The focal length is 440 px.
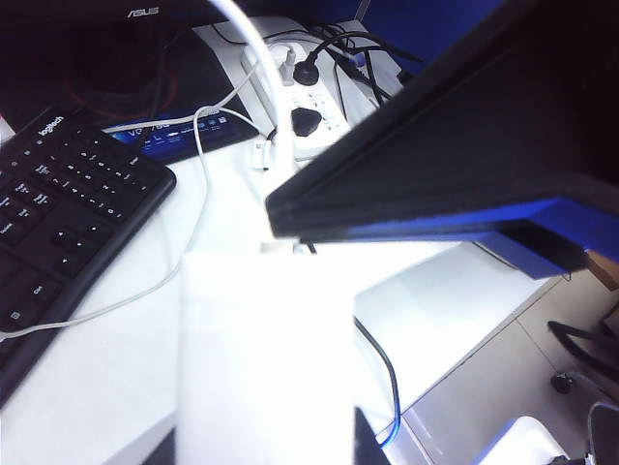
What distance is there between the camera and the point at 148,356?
15.70 inches

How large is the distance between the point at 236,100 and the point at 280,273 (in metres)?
0.518

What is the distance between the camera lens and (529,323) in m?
1.572

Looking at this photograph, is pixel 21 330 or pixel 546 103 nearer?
pixel 546 103

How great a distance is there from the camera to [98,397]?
372 mm

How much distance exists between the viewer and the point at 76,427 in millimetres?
358

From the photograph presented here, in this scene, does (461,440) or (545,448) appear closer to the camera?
(545,448)

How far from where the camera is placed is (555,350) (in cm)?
155.2

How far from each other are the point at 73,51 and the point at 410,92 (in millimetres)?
544

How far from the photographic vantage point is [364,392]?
0.481 m

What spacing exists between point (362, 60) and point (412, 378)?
50.5 cm

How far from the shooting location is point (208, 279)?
87 mm

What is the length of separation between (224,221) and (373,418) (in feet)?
0.877

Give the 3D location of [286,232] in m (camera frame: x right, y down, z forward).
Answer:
(-0.007, 0.000, 0.103)

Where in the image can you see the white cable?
(279, 87)

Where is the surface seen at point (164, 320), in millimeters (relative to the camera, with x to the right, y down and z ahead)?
(-145, 82, 418)

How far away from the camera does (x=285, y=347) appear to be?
0.086m

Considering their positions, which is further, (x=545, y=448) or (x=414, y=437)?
(x=414, y=437)
